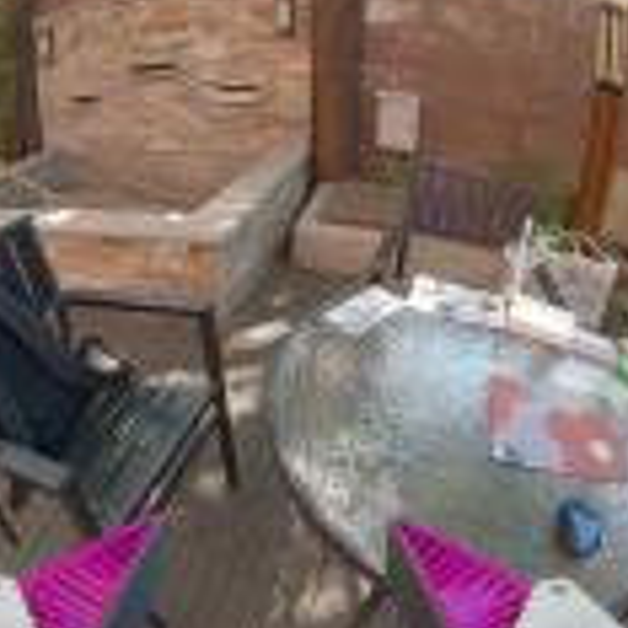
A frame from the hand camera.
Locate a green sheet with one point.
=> No green sheet in view
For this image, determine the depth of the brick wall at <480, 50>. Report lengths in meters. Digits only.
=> 2.99
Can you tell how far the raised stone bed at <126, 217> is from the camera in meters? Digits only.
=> 2.17
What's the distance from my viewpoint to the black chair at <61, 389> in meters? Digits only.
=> 0.98
